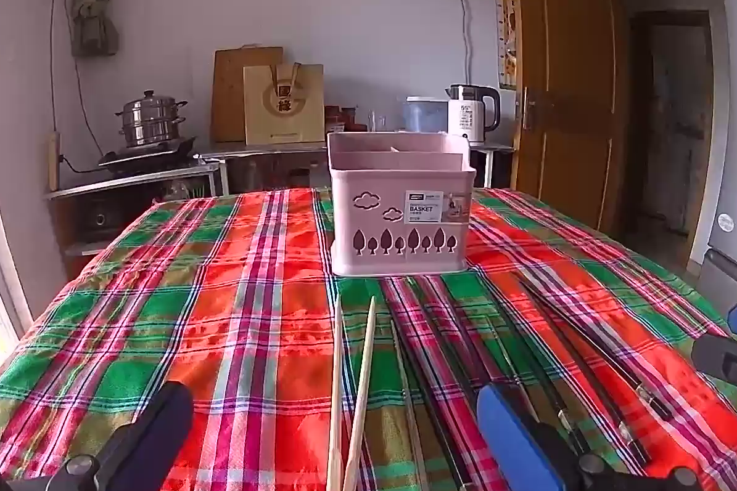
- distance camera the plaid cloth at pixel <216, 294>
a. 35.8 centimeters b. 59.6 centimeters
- a. 35.8 centimeters
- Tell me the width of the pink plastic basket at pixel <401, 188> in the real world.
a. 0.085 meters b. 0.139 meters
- b. 0.139 meters
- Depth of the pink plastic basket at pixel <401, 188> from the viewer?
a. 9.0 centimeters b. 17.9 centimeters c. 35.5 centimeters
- c. 35.5 centimeters
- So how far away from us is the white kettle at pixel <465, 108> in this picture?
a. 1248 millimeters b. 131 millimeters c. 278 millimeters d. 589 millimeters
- a. 1248 millimeters
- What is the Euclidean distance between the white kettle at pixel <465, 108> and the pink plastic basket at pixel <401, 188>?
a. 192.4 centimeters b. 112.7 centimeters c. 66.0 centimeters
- b. 112.7 centimeters
